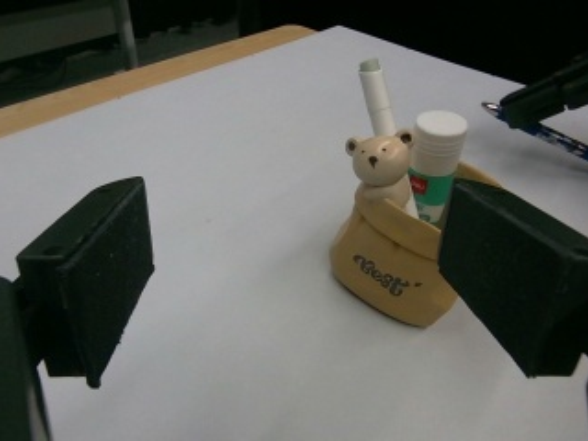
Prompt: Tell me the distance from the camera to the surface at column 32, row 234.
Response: ~266 millimetres

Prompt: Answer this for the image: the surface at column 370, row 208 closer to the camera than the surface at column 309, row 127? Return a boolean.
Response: True

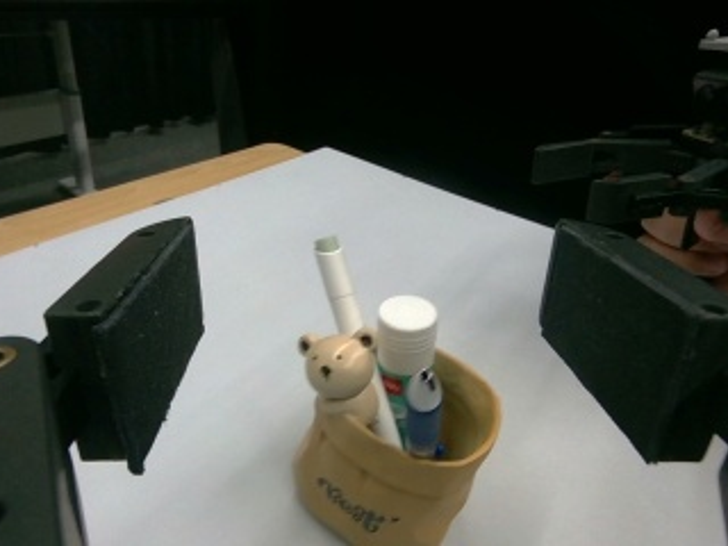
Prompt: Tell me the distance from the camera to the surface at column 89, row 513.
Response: ~224 millimetres

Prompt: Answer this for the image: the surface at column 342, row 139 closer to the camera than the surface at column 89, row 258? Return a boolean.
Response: False

